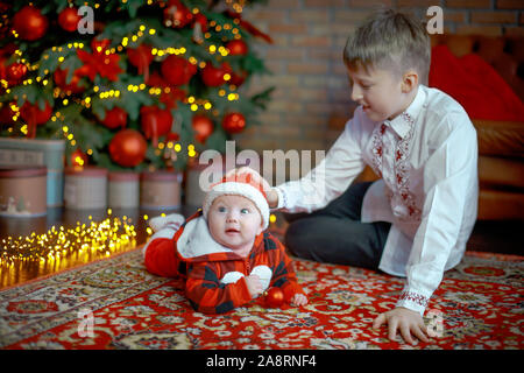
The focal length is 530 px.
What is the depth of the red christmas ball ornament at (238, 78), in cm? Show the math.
Endpoints: (230, 79), (246, 79)
True size ≈ 8.2 cm
Size in pixels = 246 − 230 = 16 px
Depth = focal length × true size ÷ size in pixels = 530 × 8.2 ÷ 16 = 271.6 cm
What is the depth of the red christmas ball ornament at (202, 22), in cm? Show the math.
Endpoints: (196, 14), (207, 29)
True size ≈ 8.3 cm
Size in pixels = √((207 − 196)² + (29 − 14)²) = 19 px
Depth = focal length × true size ÷ size in pixels = 530 × 8.3 ÷ 19 = 231.5 cm
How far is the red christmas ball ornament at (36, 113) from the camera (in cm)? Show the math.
Endpoints: (19, 112), (52, 112)
True size ≈ 14.2 cm
Size in pixels = 52 − 19 = 33 px
Depth = focal length × true size ÷ size in pixels = 530 × 14.2 ÷ 33 = 228.1 cm
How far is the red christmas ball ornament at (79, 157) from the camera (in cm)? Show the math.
Endpoints: (78, 149), (78, 166)
True size ≈ 8.3 cm
Size in pixels = 166 − 149 = 17 px
Depth = focal length × true size ÷ size in pixels = 530 × 8.3 ÷ 17 = 258.8 cm
